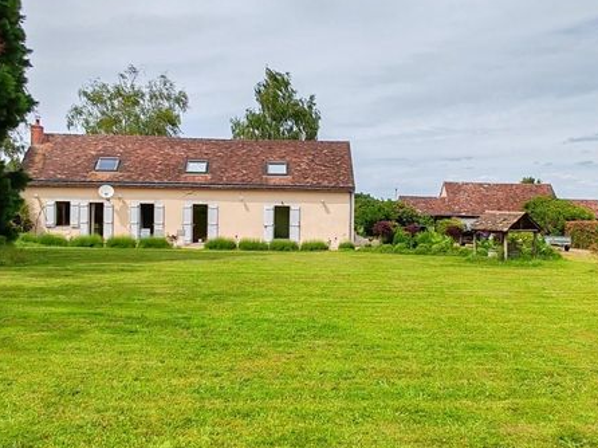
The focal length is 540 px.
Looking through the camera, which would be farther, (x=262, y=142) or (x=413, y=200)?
(x=413, y=200)

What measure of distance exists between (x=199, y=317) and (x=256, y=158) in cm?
1782

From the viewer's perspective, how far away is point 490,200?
120 ft

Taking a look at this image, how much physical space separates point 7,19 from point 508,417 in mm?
13813

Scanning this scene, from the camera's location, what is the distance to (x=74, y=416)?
331 cm

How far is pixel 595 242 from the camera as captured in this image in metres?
20.7

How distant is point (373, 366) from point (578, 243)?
2403 cm

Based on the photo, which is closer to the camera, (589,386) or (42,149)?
(589,386)

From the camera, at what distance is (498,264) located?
14.9 meters

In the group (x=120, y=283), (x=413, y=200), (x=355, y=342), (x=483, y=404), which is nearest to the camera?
(x=483, y=404)

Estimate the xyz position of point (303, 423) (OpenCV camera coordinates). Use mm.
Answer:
(47, 1194, 3255)

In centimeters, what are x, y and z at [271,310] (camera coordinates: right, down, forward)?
(-30, 108, 676)

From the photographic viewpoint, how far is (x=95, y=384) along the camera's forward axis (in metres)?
3.86

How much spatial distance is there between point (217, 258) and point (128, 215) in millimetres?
7779

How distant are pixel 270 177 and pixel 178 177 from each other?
3.69 meters

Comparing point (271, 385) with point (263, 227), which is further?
point (263, 227)

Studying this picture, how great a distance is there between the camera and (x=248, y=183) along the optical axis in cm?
2207

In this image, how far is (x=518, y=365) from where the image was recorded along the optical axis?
445 cm

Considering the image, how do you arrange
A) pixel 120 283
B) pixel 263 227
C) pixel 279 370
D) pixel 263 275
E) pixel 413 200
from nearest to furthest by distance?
pixel 279 370
pixel 120 283
pixel 263 275
pixel 263 227
pixel 413 200

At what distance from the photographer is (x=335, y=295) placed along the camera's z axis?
26.6 feet

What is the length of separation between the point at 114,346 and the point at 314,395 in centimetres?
201

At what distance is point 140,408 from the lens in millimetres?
3434

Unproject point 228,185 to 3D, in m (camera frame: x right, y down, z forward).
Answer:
(-2.66, -1.49, 21.83)
